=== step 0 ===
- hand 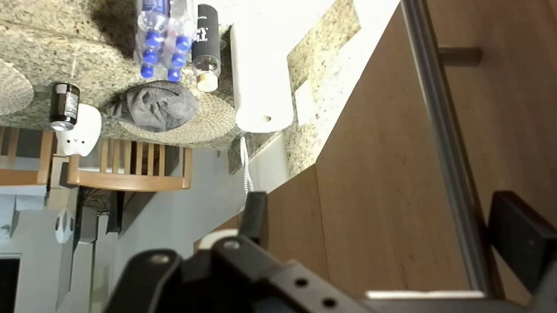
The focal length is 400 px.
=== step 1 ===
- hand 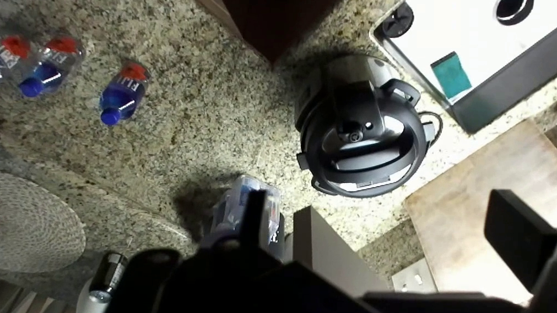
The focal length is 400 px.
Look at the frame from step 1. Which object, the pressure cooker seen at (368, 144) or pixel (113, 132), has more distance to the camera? pixel (113, 132)
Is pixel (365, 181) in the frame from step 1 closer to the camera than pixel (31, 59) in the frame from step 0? yes
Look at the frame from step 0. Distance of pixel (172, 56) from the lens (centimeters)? 100.0
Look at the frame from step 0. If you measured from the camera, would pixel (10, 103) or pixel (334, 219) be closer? pixel (334, 219)
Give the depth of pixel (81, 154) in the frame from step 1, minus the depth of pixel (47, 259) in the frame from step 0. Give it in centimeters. -310.1
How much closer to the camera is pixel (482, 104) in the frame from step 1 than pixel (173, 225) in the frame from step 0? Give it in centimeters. 136.0
